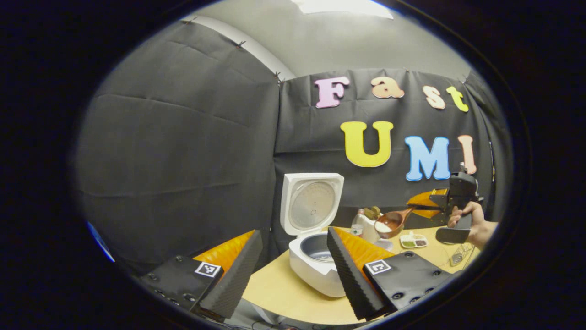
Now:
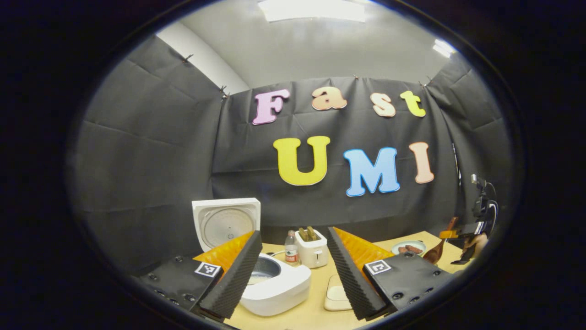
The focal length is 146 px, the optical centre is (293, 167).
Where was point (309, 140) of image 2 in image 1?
[374, 124]
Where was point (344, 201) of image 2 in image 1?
[403, 185]
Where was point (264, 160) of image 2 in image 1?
[330, 141]
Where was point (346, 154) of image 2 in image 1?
[407, 140]
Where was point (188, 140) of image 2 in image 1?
[252, 120]
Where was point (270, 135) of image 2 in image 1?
[336, 118]
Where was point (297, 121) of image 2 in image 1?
[361, 107]
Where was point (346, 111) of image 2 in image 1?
[404, 100]
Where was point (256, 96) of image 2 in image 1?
[316, 82]
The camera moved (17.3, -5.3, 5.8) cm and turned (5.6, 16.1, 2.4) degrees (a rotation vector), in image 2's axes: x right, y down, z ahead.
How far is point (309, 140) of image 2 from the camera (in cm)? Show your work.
Match in image 1: (374, 124)
Lens distortion: too large to triangulate
Depth ≈ 91.8 cm
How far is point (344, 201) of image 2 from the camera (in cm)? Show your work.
Match in image 1: (403, 185)
Lens distortion: too large to triangulate
Depth ≈ 82.5 cm
